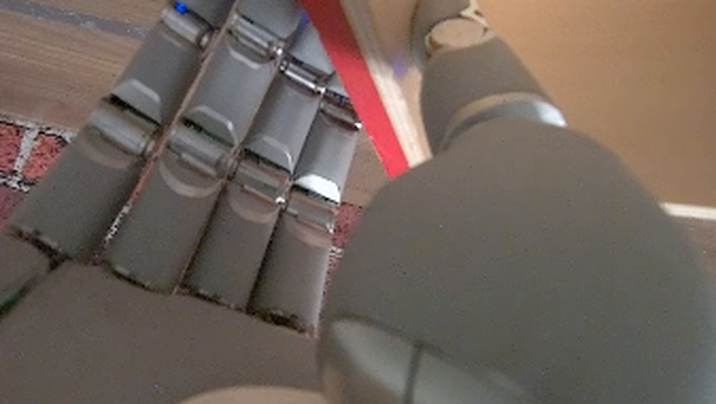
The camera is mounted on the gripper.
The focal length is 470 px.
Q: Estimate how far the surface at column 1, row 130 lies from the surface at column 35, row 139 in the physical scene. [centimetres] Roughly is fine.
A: 5 centimetres
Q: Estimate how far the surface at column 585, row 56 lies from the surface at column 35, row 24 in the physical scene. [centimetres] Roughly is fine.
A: 37 centimetres
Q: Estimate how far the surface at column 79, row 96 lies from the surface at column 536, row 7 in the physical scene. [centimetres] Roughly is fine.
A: 42 centimetres
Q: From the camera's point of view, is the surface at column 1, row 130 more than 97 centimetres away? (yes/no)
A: no
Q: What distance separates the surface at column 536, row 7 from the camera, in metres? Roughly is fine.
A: 0.18 metres
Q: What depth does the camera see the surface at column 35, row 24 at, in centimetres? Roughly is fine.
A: 32 centimetres
